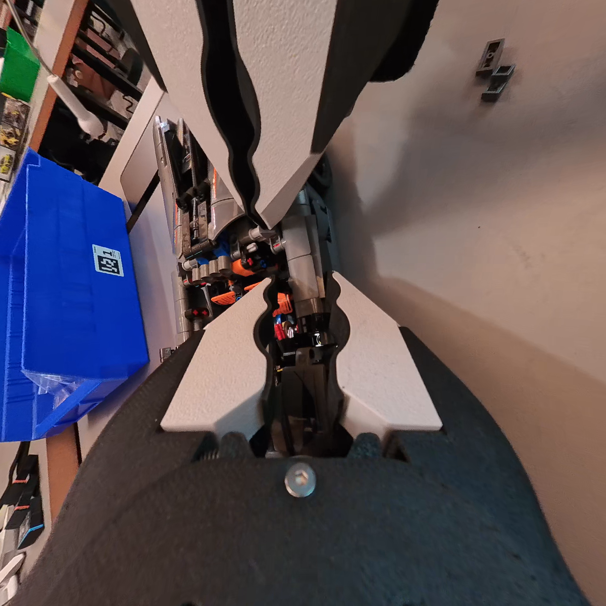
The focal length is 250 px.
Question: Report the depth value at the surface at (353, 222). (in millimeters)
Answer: 173 millimeters

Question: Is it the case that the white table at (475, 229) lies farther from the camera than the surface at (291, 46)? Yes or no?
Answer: Yes

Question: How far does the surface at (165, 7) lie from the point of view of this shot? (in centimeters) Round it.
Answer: 7 centimeters

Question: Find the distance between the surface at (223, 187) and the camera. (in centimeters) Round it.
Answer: 14 centimeters

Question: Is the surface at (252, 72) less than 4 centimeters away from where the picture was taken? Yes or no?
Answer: No

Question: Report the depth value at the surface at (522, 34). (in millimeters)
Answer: 133 millimeters

